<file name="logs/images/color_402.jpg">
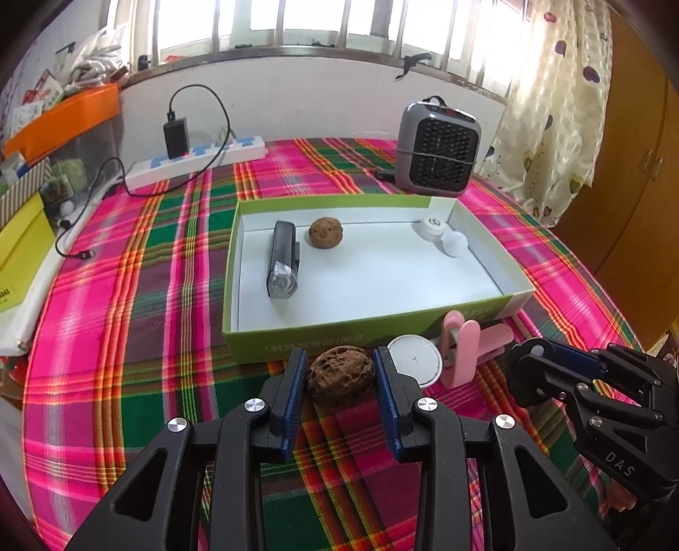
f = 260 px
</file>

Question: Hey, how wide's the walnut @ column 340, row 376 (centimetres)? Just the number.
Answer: 3.0

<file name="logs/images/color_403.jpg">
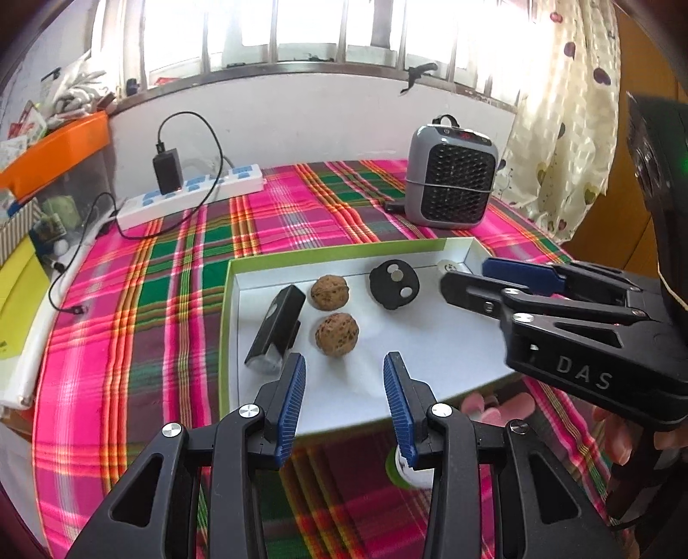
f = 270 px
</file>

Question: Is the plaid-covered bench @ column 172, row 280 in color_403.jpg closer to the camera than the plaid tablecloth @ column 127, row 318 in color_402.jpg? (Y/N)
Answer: N

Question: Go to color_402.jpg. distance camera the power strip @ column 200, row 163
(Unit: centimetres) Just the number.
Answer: 34.5

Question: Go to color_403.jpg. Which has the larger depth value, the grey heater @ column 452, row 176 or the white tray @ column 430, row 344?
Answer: grey heater

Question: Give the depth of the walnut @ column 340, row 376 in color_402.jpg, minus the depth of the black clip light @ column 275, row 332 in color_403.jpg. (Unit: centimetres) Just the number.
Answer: -6.7

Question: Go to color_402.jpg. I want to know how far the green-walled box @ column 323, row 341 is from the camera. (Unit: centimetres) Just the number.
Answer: 15.0

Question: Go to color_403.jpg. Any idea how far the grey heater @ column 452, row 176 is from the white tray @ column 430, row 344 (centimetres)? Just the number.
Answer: 19.6

